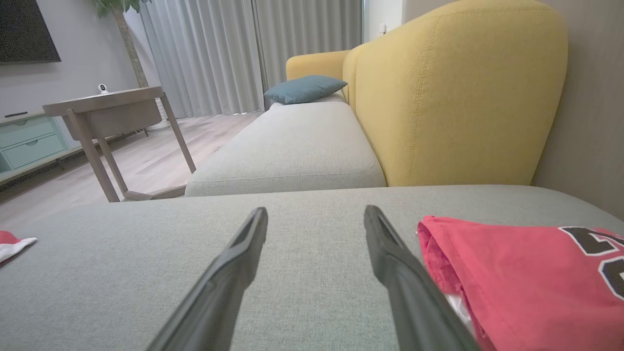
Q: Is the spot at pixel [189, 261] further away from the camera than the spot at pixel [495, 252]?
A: Yes
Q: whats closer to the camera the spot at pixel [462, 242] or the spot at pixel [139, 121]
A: The spot at pixel [462, 242]
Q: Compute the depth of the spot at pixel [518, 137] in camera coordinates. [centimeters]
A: 47.5 centimetres
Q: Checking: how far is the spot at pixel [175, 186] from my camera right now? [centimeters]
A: 146.3 centimetres
